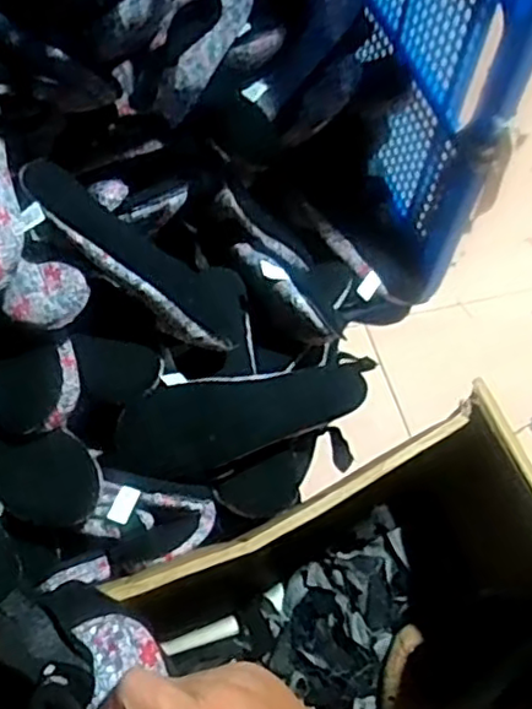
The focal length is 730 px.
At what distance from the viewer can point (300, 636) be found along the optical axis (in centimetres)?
78.4

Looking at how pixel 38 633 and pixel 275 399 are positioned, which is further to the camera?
pixel 275 399

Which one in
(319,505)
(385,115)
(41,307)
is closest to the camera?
(319,505)

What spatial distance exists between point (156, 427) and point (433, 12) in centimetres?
60.3

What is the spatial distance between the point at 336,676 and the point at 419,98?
0.723 metres

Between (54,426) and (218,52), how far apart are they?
487 mm

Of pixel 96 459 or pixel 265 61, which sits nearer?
pixel 96 459

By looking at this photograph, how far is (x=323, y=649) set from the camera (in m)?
0.780

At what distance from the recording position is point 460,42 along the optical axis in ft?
2.964

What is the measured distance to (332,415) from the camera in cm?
75.9

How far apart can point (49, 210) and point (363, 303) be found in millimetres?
464

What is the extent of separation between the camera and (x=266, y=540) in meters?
0.609

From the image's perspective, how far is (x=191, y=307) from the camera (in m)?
0.728

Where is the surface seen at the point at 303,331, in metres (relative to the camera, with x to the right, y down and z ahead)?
(0.039, -0.021, 0.826)

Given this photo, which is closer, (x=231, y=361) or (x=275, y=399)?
(x=275, y=399)

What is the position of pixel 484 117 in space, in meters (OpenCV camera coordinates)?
(0.238, -0.257, 0.878)

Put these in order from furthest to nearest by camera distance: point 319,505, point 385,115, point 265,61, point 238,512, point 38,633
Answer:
point 385,115 → point 265,61 → point 238,512 → point 319,505 → point 38,633

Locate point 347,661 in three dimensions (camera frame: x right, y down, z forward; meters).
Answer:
(0.088, 0.335, 0.772)

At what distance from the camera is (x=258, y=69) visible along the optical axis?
3.212ft

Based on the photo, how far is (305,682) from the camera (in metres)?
0.770

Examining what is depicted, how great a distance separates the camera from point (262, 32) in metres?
0.939

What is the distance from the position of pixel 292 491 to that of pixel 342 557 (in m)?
0.098

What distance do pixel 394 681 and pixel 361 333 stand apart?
48.0 centimetres
